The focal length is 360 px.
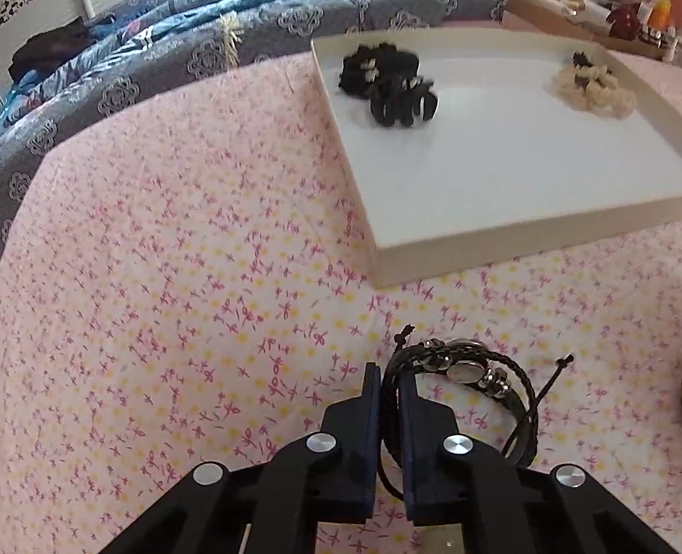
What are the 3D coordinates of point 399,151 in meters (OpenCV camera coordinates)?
(0.036, -0.080, 0.221)

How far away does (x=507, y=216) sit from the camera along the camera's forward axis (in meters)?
0.187

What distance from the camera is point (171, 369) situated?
161 millimetres

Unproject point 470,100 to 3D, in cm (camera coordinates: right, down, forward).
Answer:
(9.8, -14.2, 25.1)

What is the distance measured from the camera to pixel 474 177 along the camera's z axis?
0.671 feet

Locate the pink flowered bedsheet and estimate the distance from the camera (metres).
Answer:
[165,275], 0.191 metres

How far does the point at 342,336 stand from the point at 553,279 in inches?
4.40

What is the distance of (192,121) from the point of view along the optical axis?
0.897ft

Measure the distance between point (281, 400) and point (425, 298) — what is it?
81 mm

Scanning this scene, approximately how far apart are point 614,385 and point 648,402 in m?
0.024

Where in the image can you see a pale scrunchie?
(594, 90)

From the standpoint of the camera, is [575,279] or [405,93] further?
[405,93]

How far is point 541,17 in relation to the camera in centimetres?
46.7

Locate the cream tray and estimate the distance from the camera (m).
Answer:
(536, 245), 0.165 m

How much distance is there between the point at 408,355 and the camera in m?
0.138

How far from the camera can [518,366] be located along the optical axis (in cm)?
13.7

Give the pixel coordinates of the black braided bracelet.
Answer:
[471,380]

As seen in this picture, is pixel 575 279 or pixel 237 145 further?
pixel 237 145

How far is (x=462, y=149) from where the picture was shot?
21.9cm

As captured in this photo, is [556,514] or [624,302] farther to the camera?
[624,302]

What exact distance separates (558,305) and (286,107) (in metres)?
0.239
